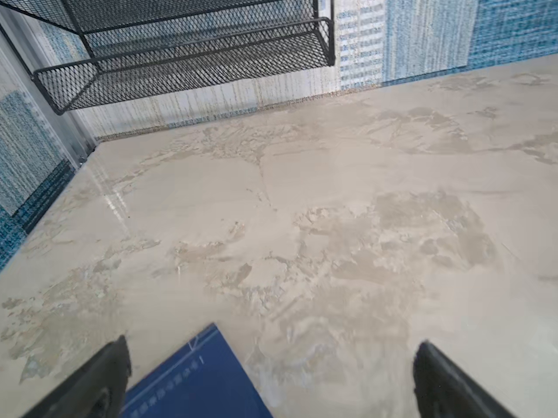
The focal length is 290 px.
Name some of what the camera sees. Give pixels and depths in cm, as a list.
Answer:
- blue card (194, 402): 16.2 cm

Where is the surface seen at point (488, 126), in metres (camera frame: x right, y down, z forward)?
(0.225, -0.084, 0.318)

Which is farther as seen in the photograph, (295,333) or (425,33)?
(425,33)

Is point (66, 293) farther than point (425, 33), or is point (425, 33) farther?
point (425, 33)

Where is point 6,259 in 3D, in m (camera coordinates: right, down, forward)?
(-0.338, 0.059, 0.356)

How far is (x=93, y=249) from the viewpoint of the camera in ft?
0.908

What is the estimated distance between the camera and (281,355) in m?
0.183

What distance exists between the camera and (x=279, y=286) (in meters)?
0.218

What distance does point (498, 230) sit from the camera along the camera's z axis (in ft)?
0.733

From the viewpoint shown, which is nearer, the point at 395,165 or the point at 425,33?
the point at 395,165

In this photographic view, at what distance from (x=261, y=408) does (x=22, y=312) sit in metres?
0.217

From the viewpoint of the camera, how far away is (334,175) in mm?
301

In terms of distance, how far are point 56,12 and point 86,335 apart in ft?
1.194

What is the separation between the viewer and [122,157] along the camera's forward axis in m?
0.400

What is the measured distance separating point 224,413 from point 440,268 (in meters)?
0.160

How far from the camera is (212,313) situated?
0.692 feet

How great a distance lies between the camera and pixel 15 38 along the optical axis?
1.190 feet

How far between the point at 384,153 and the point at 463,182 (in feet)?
0.258
